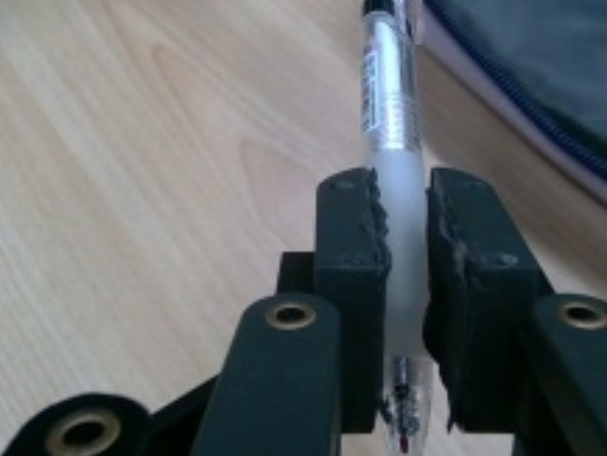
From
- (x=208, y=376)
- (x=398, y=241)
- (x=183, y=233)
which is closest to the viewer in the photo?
(x=398, y=241)

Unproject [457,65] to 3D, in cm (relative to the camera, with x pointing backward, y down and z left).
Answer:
(-18.8, -5.2, -4.9)

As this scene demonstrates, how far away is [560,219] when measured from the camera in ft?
0.59

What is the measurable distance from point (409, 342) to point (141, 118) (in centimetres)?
15.3

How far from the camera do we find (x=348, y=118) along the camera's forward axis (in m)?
0.21

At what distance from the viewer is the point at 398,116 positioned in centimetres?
11.3

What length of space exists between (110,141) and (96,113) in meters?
0.01

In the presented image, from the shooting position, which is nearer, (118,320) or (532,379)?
(532,379)

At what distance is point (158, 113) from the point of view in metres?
0.21

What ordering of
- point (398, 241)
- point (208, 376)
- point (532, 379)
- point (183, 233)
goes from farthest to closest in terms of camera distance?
1. point (183, 233)
2. point (208, 376)
3. point (398, 241)
4. point (532, 379)

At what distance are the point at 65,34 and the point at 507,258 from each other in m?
0.22

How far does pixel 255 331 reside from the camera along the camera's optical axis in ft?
0.23

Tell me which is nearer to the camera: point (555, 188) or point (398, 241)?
point (398, 241)

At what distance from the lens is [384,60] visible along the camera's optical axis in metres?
0.13

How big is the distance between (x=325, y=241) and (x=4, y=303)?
138 millimetres

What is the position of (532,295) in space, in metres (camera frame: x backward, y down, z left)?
(-0.073, 0.008, -0.028)

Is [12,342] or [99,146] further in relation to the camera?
[99,146]

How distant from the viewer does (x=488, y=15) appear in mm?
203

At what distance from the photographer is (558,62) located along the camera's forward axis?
196mm

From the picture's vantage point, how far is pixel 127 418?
6.1cm

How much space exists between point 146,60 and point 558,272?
0.532 ft

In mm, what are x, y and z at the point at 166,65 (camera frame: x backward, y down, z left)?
(-226, -60, 50)

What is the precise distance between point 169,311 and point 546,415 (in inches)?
5.04
